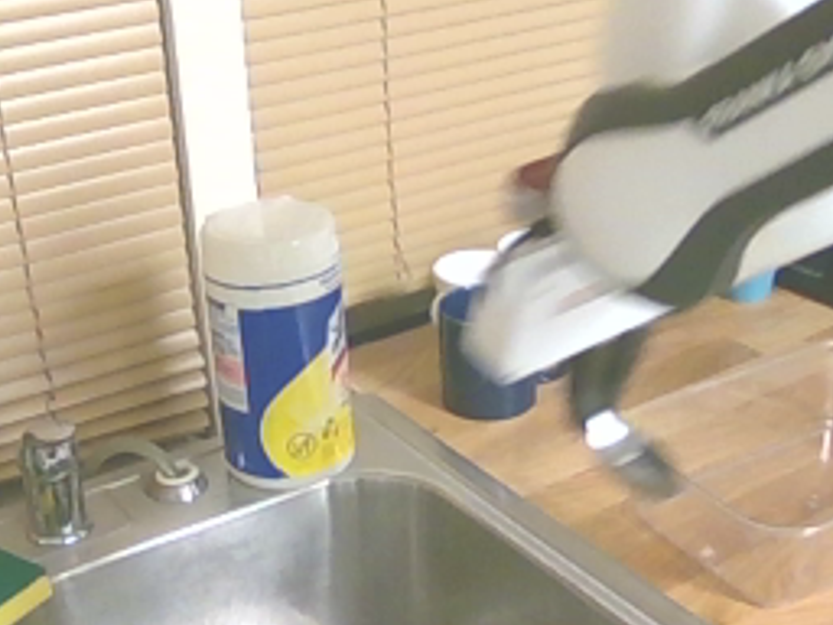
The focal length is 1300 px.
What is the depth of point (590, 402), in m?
0.813
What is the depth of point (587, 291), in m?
0.720
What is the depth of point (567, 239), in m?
0.701
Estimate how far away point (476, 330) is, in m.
0.734
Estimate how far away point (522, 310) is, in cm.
69.7
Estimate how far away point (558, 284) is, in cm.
69.6
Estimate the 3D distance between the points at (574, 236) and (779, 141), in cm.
21.9
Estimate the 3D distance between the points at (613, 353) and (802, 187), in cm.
30.4
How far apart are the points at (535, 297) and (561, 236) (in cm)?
3.7
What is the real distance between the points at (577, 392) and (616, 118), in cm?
30.6
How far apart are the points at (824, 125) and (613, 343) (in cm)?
31.6
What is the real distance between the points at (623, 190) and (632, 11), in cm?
12.6
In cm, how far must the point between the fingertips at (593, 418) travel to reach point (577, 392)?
2.8
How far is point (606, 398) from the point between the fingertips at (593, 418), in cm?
3.2
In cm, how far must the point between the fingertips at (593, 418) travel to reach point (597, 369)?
6.5
